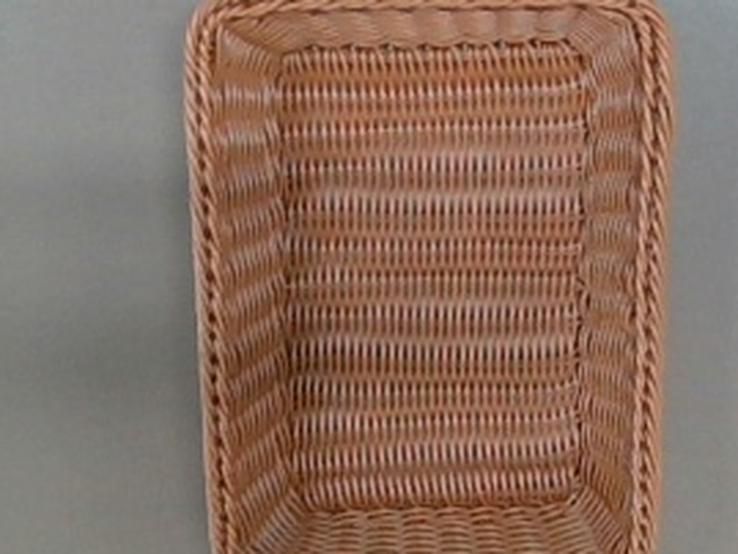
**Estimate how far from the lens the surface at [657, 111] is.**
Approx. 20.1 inches

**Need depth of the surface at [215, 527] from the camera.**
Approx. 23.5 inches

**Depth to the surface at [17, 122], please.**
Approx. 24.6 inches

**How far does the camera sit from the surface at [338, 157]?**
Approx. 23.7 inches

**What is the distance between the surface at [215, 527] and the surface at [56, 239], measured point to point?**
Approx. 7.5 inches

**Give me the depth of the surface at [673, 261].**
Approx. 23.3 inches

